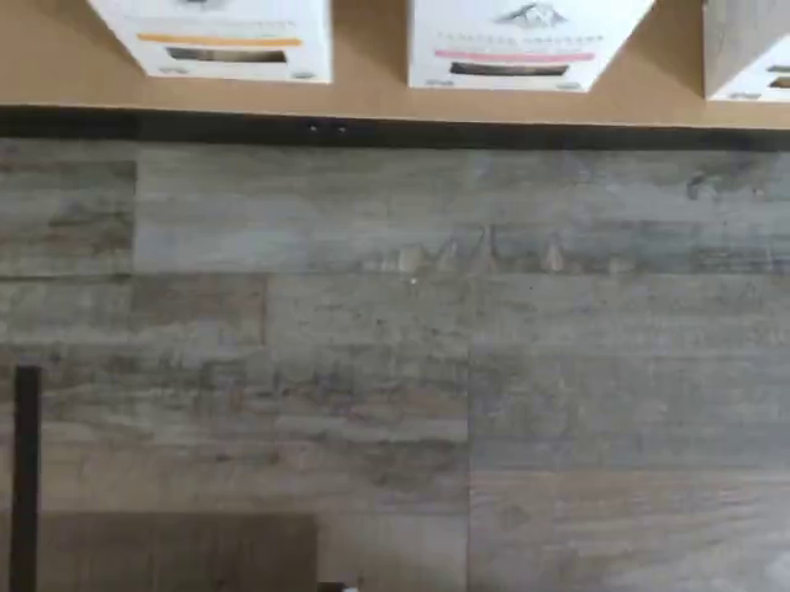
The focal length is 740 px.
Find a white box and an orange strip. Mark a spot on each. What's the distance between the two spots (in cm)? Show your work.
White box: pixel (240, 40), depth ≈ 42.8 cm
Orange strip: pixel (215, 42), depth ≈ 43.3 cm
Difference in the image plane ≈ 1.5 cm
Depth difference = 43.3 − 42.8 = 0.5 cm
Straight-line distance = √(difference in the image plane² + depth difference²) = √(1.5² + 0.5²) = 1.6 cm
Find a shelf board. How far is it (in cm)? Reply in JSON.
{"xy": [62, 61], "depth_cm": 49.0}
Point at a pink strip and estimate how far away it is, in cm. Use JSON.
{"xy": [522, 58], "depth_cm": 43.4}
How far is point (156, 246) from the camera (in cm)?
55.2
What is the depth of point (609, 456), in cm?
54.5
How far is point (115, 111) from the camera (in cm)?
49.8
